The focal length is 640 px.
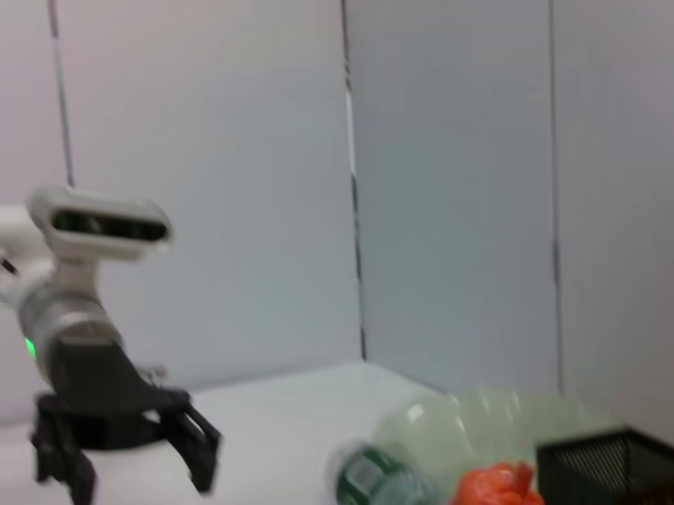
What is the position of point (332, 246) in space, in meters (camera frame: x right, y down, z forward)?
(-0.018, -0.012, 0.979)

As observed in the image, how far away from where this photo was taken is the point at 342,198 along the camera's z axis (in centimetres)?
97.6

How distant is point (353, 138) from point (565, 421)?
0.523 meters

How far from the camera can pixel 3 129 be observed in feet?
2.593

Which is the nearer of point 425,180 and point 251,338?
point 425,180

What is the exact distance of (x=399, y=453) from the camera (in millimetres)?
531

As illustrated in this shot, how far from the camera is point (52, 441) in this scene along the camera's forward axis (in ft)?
1.229

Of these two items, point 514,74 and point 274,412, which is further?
point 274,412

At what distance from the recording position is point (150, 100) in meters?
0.854

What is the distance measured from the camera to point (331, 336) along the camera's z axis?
0.993 m

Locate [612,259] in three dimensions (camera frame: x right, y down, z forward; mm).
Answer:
(248, 5, 595)

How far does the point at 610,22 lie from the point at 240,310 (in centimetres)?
60.4

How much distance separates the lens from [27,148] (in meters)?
0.804

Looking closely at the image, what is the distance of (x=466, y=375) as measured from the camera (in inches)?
31.53

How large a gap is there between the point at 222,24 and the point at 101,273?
37.6cm

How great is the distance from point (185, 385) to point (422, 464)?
1.537 ft

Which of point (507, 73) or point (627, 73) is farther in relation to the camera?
point (507, 73)

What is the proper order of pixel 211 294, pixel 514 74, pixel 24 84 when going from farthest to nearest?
pixel 211 294, pixel 24 84, pixel 514 74

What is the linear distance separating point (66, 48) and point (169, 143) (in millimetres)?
166

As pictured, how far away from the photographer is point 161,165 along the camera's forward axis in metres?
0.869

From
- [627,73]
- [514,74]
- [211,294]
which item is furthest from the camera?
[211,294]

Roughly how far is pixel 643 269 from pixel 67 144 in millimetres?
685

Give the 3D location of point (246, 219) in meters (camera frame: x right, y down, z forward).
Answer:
(-0.141, -0.051, 0.922)
